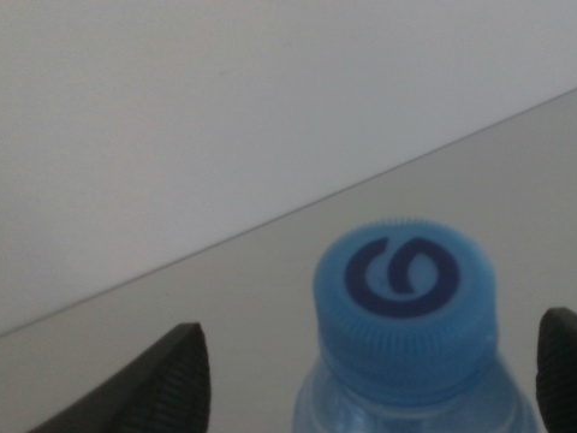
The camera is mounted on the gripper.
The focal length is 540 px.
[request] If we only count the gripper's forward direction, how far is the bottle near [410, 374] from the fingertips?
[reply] 11.6 centimeters ahead.
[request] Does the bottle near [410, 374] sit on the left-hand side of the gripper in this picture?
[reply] no
